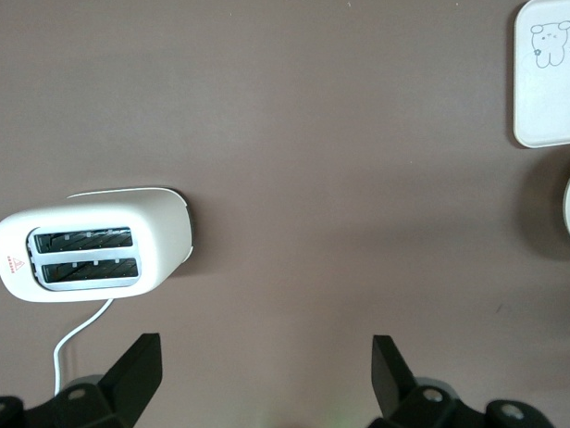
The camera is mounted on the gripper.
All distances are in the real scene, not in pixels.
point 545,186 to point 52,274 dist: 77.8cm
distant one of point 52,274, point 545,186: point 545,186
direct distance point 324,28–point 556,382: 76.4cm
point 289,325 to point 520,370 dist: 44.6cm
